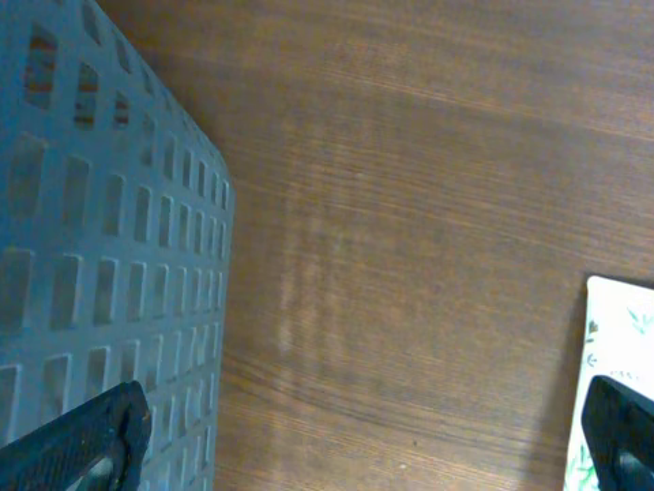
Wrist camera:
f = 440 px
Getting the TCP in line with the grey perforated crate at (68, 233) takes 10.7 centimetres to the left and 0.7 centimetres up.
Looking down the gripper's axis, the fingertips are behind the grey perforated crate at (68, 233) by 7.1 centimetres.
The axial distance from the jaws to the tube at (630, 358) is 18.8 centimetres.
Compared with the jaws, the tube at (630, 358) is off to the right.
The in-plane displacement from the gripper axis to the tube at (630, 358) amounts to 19.5 centimetres to the right and 14.7 centimetres down.
